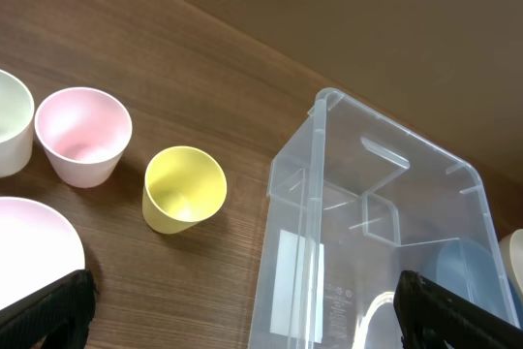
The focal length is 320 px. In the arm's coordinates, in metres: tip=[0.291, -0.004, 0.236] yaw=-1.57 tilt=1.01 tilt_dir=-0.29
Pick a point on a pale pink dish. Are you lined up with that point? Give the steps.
Pale pink dish: at (8, 241)
Spot straight below the gripper: (132, 322)
Offset right in the image ≈ -0.118 m
Offset up in the image ≈ 0.060 m
Image right, in the arm's axes = (cos(yaw), sin(yaw)) = (cos(-1.57), sin(-1.57)) = (0.001, -1.000)
Image up, in the arm's axes = (-sin(yaw), cos(yaw)) = (1.000, 0.001)
Move = offset right × image right + offset up × image up = -0.118 × (0.001, -1.000) + 0.060 × (1.000, 0.001) = (0.060, 0.118) m
Target = tip + move = (0.291, -0.004) + (0.060, 0.118) = (0.351, 0.114) m
Distance to move = √(0.060² + 0.118²) = 0.132 m
Lined up (within 0.02 m)? 0.132 ≥ 0.02, so no
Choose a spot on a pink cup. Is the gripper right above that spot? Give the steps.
Pink cup: at (83, 121)
Spot straight below the gripper: (132, 322)
Offset right in the image ≈ -0.085 m
Offset up in the image ≈ 0.179 m
Image right, in the arm's axes = (cos(yaw), sin(yaw)) = (cos(-1.57), sin(-1.57)) = (0.001, -1.000)
Image up, in the arm's axes = (-sin(yaw), cos(yaw)) = (1.000, 0.001)
Move = offset right × image right + offset up × image up = -0.085 × (0.001, -1.000) + 0.179 × (1.000, 0.001) = (0.179, 0.085) m
Target = tip + move = (0.291, -0.004) + (0.179, 0.085) = (0.470, 0.081) m
Distance to move = √(0.179² + 0.085²) = 0.198 m
Lined up (within 0.02 m)? 0.198 ≥ 0.02, so no
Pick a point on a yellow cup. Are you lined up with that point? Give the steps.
Yellow cup: at (184, 193)
Spot straight below the gripper: (132, 322)
Offset right in the image ≈ 0.033 m
Offset up in the image ≈ 0.137 m
Image right, in the arm's axes = (cos(yaw), sin(yaw)) = (cos(-1.57), sin(-1.57)) = (0.001, -1.000)
Image up, in the arm's axes = (-sin(yaw), cos(yaw)) = (1.000, 0.001)
Move = offset right × image right + offset up × image up = 0.033 × (0.001, -1.000) + 0.137 × (1.000, 0.001) = (0.137, -0.033) m
Target = tip + move = (0.291, -0.004) + (0.137, -0.033) = (0.428, -0.037) m
Distance to move = √(0.137² + (-0.033)²) = 0.141 m
Lined up (within 0.02 m)? 0.141 ≥ 0.02, so no
